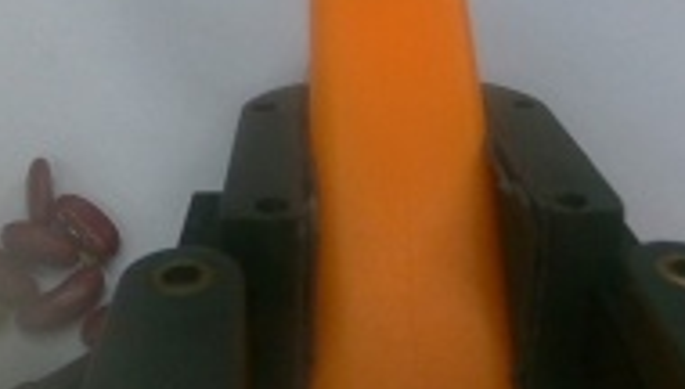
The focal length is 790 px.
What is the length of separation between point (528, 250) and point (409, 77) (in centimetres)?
2.1

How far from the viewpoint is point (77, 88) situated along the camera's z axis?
0.173 m

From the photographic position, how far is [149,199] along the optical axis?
0.163 meters

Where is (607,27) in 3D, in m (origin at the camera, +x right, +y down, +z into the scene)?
(0.070, -0.044, 0.206)

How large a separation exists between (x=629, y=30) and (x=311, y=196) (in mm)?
154

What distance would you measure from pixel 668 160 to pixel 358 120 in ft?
0.430

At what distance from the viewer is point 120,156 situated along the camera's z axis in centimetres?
16.7

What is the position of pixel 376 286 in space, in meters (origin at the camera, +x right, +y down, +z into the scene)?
(0.003, 0.009, 0.079)

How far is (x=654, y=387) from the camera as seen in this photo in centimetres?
6.4

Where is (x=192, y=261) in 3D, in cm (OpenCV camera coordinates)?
(-1.4, 0.6, 7.3)

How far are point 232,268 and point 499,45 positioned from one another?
0.467ft

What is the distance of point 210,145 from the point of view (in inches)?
6.75

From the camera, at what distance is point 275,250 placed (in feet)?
0.248

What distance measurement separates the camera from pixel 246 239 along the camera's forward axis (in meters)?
0.076

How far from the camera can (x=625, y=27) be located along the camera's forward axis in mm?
207

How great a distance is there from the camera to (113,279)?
0.155m

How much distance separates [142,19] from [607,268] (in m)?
0.140

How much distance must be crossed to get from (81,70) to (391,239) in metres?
0.119
